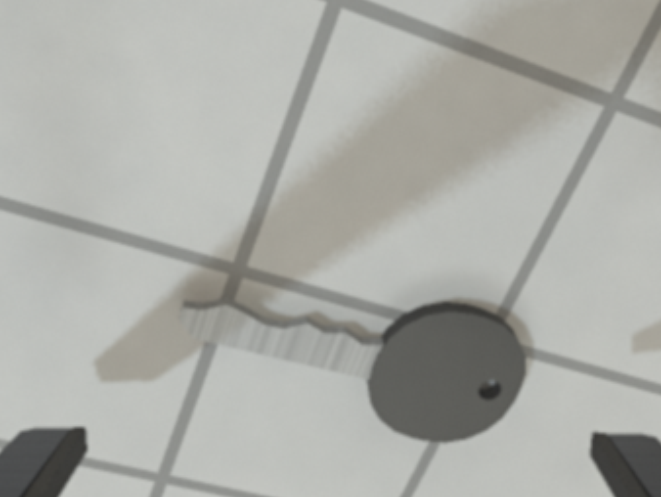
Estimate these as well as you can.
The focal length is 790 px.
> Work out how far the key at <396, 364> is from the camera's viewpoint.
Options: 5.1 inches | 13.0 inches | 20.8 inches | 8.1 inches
5.1 inches
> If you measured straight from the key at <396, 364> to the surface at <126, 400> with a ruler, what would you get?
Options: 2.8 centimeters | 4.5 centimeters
4.5 centimeters
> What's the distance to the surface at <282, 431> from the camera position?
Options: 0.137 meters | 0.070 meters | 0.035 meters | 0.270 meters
0.137 meters
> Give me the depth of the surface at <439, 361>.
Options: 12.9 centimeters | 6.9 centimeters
12.9 centimeters
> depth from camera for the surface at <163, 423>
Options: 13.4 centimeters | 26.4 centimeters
13.4 centimeters
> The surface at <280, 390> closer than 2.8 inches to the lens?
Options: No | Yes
No
